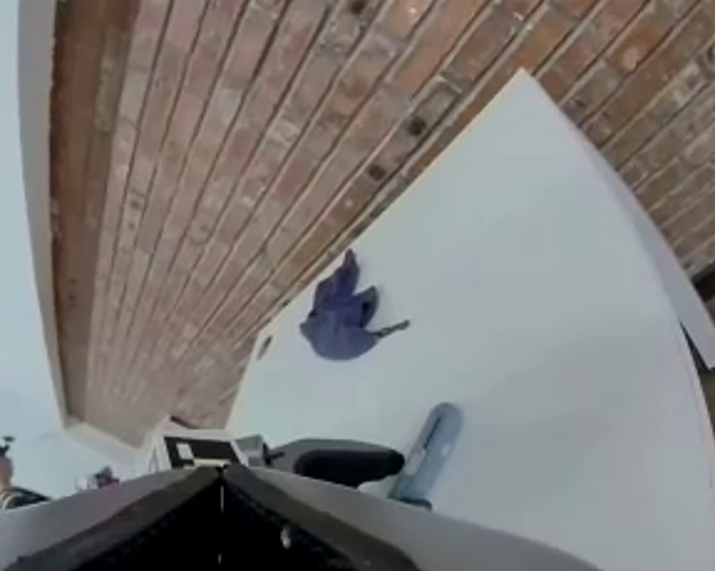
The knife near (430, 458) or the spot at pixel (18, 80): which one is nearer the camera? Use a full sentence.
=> Of the knife near (430, 458) and the spot at pixel (18, 80), the lower depth value goes to the knife near (430, 458).
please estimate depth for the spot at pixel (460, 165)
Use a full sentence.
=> The spot at pixel (460, 165) has a depth from the camera of 474mm.
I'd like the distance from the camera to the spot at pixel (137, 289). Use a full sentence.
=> In this image, the depth of the spot at pixel (137, 289) is roughly 993mm.
